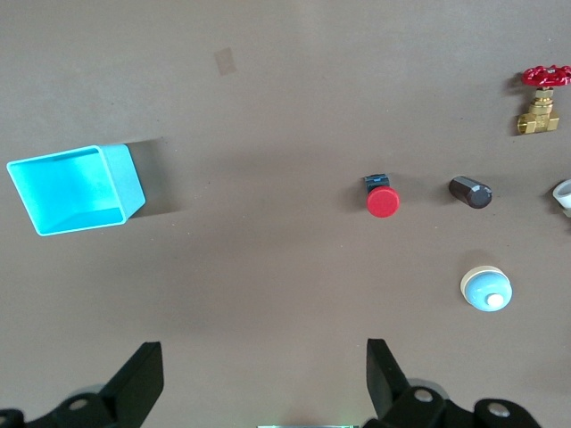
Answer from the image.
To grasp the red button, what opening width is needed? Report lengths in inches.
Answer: Around 1.5 inches across.
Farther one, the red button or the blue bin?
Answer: The blue bin is more distant.
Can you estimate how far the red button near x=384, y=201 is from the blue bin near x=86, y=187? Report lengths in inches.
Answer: ~17.6 inches
